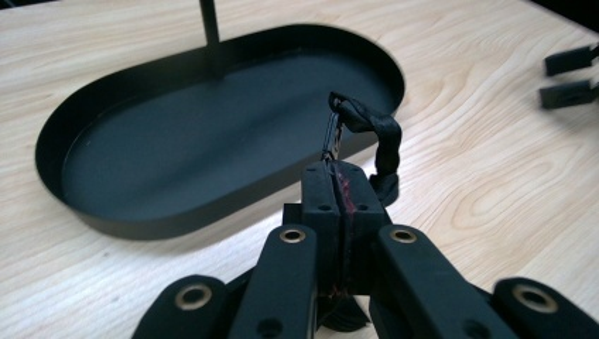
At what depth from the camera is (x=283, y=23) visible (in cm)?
37.2

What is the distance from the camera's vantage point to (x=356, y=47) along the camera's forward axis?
0.317 metres

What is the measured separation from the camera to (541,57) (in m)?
0.372

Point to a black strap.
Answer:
(383,141)

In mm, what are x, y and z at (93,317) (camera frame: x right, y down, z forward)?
(-116, 84, 172)

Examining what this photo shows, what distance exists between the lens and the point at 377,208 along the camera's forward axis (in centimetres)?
8.1

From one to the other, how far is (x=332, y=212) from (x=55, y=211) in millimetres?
217

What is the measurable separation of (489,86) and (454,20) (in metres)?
0.139

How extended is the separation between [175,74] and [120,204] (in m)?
0.129

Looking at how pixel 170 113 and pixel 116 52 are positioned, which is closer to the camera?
pixel 170 113

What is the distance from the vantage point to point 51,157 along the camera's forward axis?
0.699ft

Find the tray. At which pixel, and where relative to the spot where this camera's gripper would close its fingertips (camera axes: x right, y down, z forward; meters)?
[177, 219], offset (-0.084, 0.024, 0.074)

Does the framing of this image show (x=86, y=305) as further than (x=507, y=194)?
No

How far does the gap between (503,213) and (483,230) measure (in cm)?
2.6

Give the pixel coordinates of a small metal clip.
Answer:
(331, 139)

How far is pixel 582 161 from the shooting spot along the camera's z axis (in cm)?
27.2

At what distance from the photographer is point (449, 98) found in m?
0.312

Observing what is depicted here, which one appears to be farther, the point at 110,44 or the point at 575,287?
the point at 110,44

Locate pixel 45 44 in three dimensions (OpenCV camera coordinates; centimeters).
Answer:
(-26.0, -12.8, 31.3)

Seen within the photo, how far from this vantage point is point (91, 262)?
0.190m
